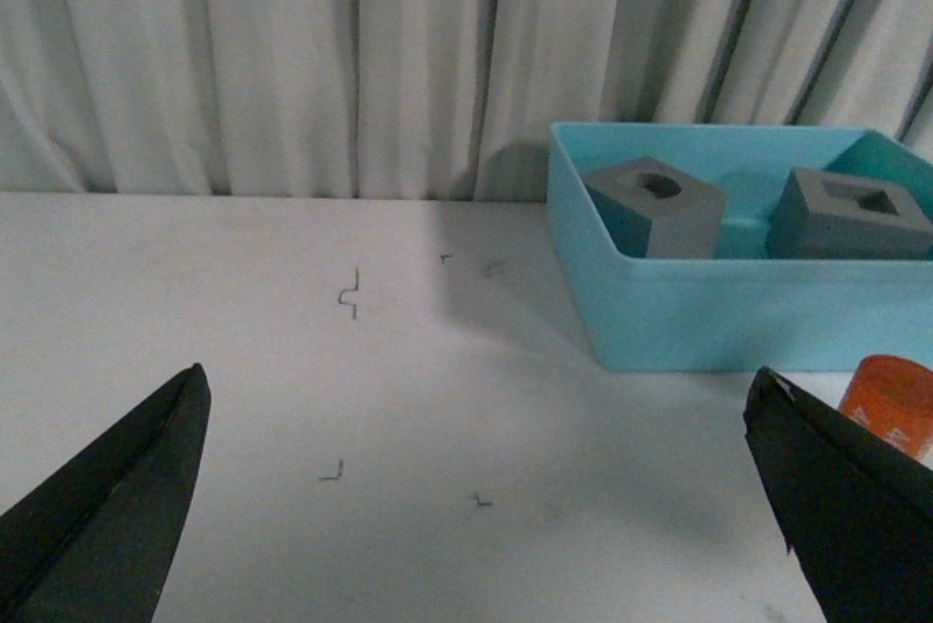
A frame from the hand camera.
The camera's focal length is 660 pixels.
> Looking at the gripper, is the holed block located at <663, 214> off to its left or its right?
Right
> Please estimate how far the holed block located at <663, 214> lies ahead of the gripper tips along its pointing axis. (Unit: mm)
About 365 millimeters
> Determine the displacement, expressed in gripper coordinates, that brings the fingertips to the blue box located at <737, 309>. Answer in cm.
Right: 21.5 centimeters, down: 19.3 centimeters, forward: 27.8 centimeters
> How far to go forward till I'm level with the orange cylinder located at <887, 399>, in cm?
About 18.1 centimeters
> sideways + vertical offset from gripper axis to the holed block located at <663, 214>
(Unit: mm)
Right: 189 millimeters, down: 167 millimeters
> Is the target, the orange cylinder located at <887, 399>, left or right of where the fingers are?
Right
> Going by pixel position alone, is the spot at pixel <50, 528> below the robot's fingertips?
Yes
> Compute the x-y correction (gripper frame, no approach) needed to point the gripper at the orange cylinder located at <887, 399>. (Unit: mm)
Right: 250 millimeters, down: 181 millimeters
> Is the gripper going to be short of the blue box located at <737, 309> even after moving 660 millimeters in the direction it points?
No
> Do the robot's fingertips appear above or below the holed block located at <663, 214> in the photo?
Below
